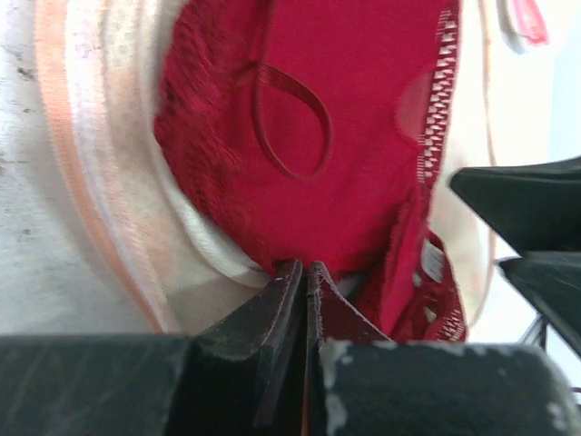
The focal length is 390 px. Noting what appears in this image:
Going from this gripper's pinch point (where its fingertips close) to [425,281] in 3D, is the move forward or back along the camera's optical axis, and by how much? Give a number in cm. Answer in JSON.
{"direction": "forward", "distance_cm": 7.0}

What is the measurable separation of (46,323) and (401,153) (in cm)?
14.5

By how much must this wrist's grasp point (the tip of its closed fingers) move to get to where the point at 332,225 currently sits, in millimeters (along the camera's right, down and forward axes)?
(12, -16, 14)

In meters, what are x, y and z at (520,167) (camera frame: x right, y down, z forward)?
(0.134, -0.029, 0.218)

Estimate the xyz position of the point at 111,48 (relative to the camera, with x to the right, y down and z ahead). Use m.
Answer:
(-0.050, -0.047, 0.113)

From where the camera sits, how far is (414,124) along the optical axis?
6.93 inches

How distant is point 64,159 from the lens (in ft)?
0.36

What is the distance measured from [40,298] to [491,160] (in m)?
0.39

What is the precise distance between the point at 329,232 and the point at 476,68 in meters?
0.26

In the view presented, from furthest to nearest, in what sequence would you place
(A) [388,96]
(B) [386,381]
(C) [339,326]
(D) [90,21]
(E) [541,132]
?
1. (E) [541,132]
2. (A) [388,96]
3. (D) [90,21]
4. (C) [339,326]
5. (B) [386,381]

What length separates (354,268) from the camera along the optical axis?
0.18 m

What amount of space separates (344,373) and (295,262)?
0.11 meters

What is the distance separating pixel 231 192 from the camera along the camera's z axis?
0.13m

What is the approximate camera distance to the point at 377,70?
0.16 metres

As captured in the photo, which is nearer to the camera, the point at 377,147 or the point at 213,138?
the point at 213,138

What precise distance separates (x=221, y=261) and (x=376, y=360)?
115 mm

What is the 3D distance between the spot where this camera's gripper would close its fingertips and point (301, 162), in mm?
40

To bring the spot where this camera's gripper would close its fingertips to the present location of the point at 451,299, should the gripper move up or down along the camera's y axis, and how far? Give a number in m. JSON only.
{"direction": "down", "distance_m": 0.029}

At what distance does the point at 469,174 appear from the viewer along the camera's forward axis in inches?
8.50

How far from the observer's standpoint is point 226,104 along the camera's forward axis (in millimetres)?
131

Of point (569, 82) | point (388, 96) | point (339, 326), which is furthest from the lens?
point (569, 82)

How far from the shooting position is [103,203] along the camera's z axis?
0.372 ft

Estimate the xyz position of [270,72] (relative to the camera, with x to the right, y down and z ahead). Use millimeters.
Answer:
(-7, -51, 139)

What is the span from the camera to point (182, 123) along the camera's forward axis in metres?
0.12

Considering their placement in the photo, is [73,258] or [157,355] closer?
[157,355]

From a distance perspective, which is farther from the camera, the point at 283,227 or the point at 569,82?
the point at 569,82

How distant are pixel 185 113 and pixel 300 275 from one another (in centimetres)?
6.1
